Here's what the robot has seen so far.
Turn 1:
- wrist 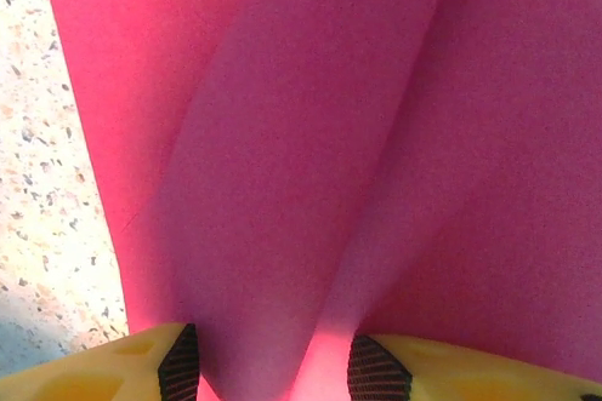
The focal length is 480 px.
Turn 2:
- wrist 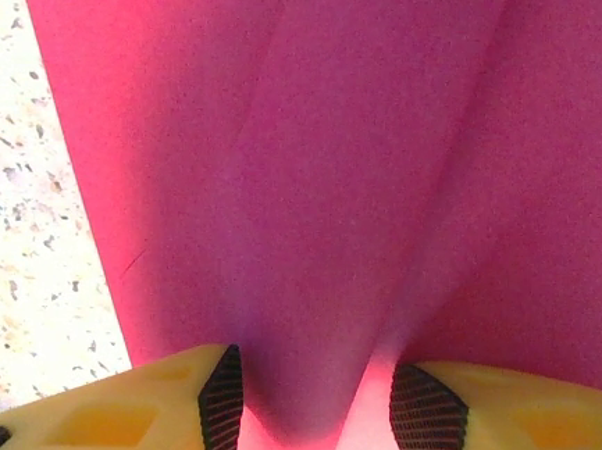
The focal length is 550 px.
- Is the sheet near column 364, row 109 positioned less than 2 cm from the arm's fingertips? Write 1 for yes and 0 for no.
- 0
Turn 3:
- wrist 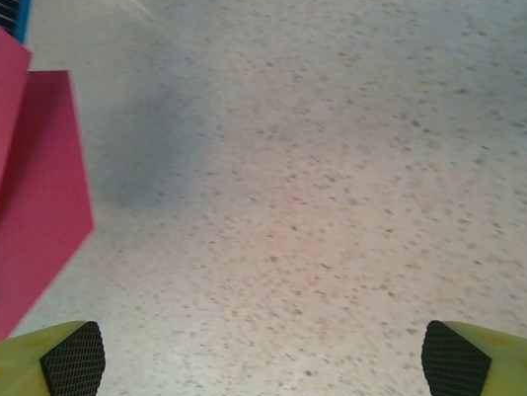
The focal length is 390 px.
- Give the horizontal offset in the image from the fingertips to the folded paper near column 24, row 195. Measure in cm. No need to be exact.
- 13 cm left
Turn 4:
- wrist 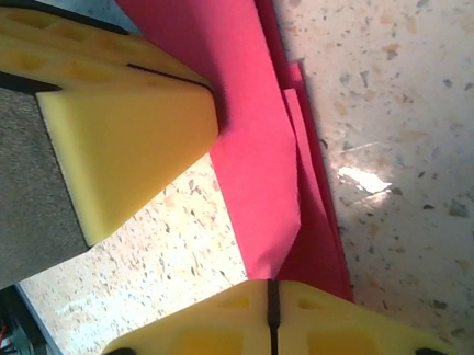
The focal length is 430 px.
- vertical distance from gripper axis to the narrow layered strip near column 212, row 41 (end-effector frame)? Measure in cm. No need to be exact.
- 5 cm up
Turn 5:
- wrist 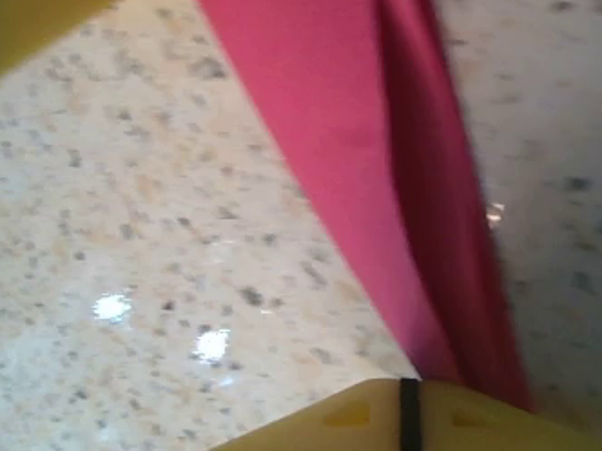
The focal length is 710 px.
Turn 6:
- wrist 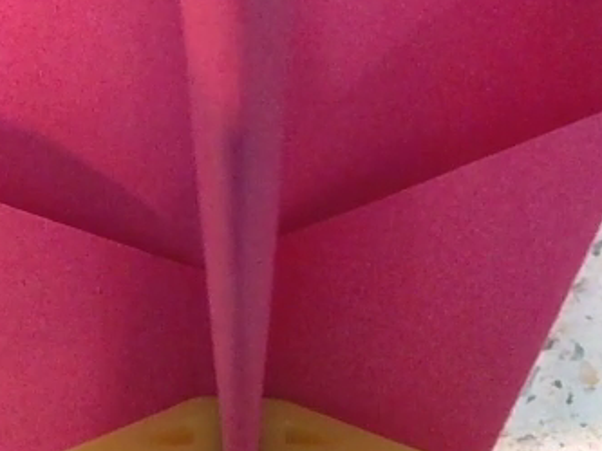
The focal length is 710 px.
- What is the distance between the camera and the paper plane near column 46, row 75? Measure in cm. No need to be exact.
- Approximately 8 cm
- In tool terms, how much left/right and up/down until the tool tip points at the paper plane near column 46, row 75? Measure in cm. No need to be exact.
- 2 cm left, 5 cm up
